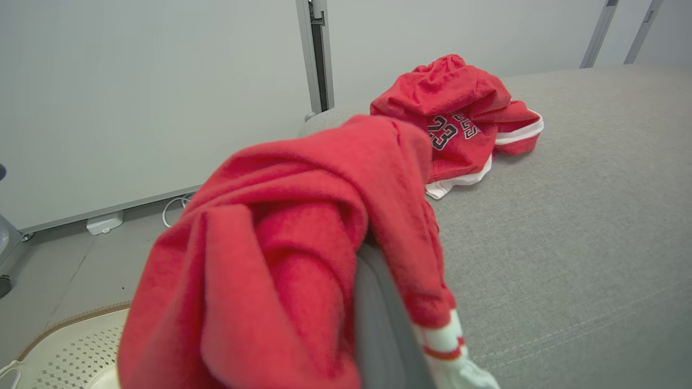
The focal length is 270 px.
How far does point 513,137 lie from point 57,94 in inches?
36.67

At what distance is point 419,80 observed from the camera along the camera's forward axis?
29.1 centimetres

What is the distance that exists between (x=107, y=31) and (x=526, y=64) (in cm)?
125.9

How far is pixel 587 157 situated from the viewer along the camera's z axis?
0.313 metres

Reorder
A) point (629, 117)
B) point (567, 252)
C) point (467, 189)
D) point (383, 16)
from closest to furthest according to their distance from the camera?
point (567, 252)
point (467, 189)
point (629, 117)
point (383, 16)

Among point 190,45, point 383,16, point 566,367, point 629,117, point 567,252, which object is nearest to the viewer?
point 566,367

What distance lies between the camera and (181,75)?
2.125 feet

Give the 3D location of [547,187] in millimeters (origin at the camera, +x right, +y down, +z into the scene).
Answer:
(222, -5, 281)

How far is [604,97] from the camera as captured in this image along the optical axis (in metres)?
0.442

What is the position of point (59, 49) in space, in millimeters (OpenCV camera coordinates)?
(-625, -314, 538)

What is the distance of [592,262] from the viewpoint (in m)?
0.222

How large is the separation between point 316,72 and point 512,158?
60.0cm

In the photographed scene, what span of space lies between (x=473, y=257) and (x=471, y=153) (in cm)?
10.6

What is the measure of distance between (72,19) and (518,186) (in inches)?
34.62

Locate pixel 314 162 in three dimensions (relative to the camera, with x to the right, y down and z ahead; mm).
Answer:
(-8, -8, 68)

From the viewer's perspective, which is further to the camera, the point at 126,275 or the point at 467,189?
the point at 126,275

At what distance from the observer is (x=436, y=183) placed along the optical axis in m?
0.285

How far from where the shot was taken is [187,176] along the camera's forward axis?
2.644 feet

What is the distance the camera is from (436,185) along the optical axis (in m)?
0.285

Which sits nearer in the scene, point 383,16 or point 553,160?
point 553,160

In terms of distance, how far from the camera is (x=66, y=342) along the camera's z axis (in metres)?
0.419

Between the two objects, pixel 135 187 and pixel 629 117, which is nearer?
pixel 629 117

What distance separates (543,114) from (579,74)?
280mm
